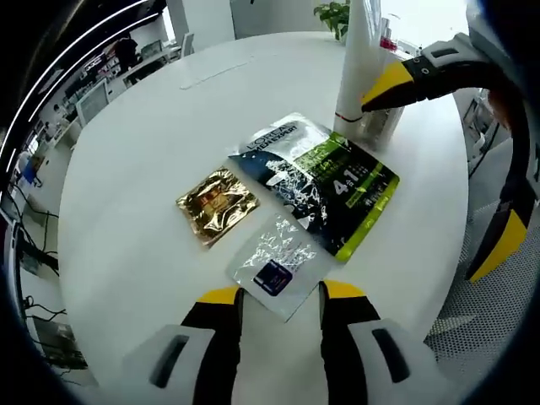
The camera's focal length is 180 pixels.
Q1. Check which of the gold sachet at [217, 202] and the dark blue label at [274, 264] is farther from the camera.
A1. The gold sachet is deeper.

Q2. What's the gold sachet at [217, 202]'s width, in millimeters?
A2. Close to 64 millimeters.

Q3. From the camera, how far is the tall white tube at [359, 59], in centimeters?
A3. 10.4 centimeters or so.

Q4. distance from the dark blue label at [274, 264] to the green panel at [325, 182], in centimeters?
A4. I'd say 8.7 centimeters.

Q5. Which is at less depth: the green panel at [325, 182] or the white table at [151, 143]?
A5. The green panel sits closer.

